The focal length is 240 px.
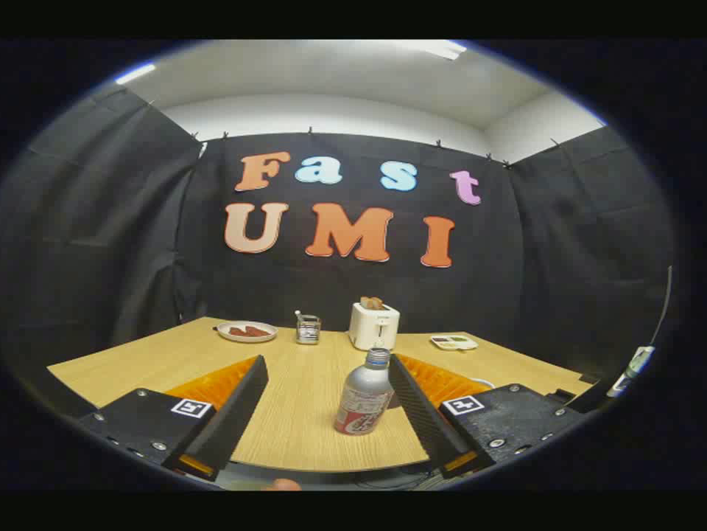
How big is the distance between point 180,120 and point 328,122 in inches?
44.07

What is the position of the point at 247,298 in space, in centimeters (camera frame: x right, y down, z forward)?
(-41.0, 14.6, 87.0)

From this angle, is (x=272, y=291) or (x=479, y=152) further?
(x=479, y=152)

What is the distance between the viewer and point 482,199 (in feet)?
3.247

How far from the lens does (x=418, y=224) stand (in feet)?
3.101

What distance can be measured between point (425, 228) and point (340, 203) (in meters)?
0.359

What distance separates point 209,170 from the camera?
897mm

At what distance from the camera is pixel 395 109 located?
4.266ft

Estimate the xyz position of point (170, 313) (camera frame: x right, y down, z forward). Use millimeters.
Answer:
(-776, 230, 798)

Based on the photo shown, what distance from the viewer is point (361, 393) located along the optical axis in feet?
0.820

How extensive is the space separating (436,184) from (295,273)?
74.3 cm

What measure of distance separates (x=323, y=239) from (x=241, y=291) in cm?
40.3

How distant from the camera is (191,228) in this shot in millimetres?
869

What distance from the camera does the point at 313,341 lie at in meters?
0.685

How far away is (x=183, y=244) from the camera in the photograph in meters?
0.860

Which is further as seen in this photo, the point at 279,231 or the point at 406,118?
the point at 406,118

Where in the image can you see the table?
(299,413)
